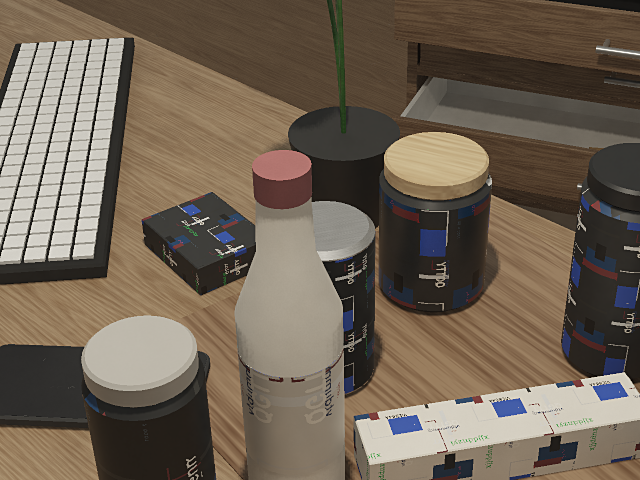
Between the keyboard at pixel (61, 157) and the spot at pixel (615, 365), which is further from where the shot was taken?

The keyboard at pixel (61, 157) is the farther one.

What is the depth value of the bottle at pixel (290, 334)? A rough figure will do.

The depth is 58 cm.

How far would I have to move to get from the bottle at pixel (290, 334) to the box at pixel (202, 242) in a straight line? A rough figure will do.

Estimated: 29 cm.

Tell me how far it is between the spot at pixel (615, 365) and the keyboard at pixel (61, 157). A rough figure will do.

Estimated: 53 cm.

